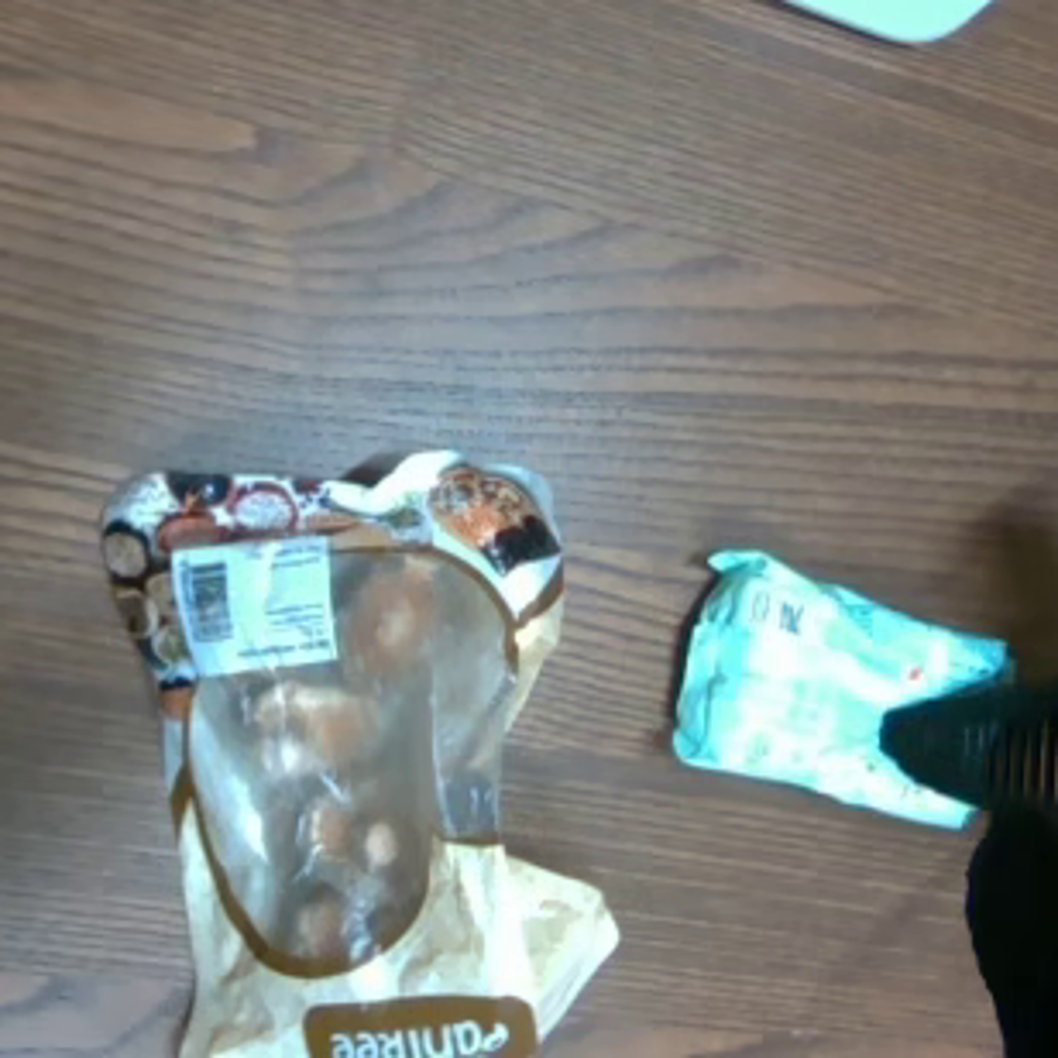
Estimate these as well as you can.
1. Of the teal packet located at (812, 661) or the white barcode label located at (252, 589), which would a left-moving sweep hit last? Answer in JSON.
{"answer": "the white barcode label"}
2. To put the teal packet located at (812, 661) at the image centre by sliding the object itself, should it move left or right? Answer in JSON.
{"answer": "left"}
